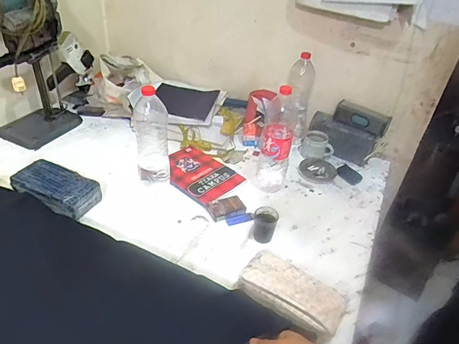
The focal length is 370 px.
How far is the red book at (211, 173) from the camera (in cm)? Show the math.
Opposite edges: (169, 155), (228, 192)
True size ≈ 21.3 cm
Apparent size = sqrt((228 - 169)^2 + (192 - 155)^2) = 70 px
Distance from the camera = focal length * true size / apparent size = 370 * 21.3 / 70 = 112.6 cm
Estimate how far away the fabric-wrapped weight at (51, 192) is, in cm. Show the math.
Opposite edges: (16, 172), (94, 207)
True size ≈ 22.6 cm
Apparent size = sqrt((94 - 16)^2 + (207 - 172)^2) = 85 px
Distance from the camera = focal length * true size / apparent size = 370 * 22.6 / 85 = 98.4 cm
